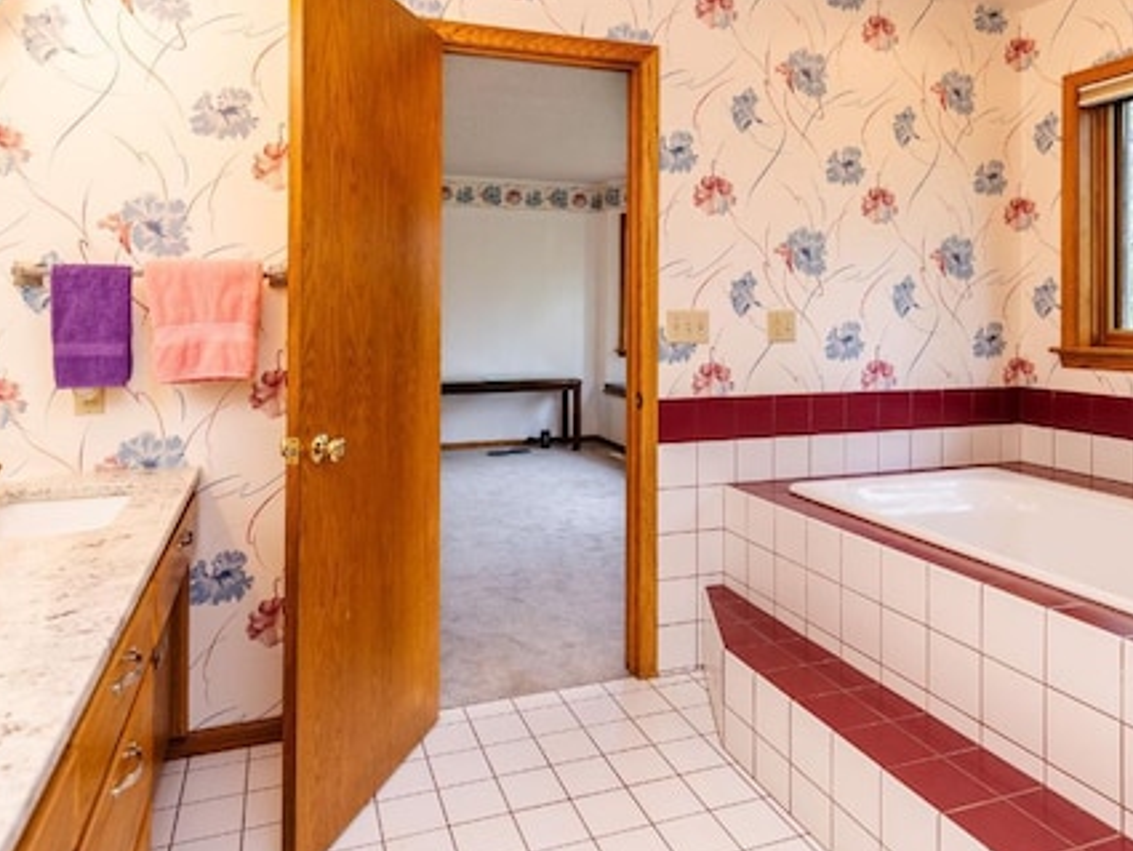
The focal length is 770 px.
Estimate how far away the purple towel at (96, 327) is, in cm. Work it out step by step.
Endpoints: (91, 263), (91, 388)
True span ≈ 28.3 cm
Span in pixels = 388 - 263 = 125 px
Distance = focal length × true span / span in pixels = 770 × 28.3 / 125 = 174.3 cm
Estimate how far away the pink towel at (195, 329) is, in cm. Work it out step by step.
Endpoints: (201, 259), (201, 383)
True span ≈ 29.0 cm
Span in pixels = 383 - 259 = 124 px
Distance = focal length × true span / span in pixels = 770 × 29.0 / 124 = 180.1 cm
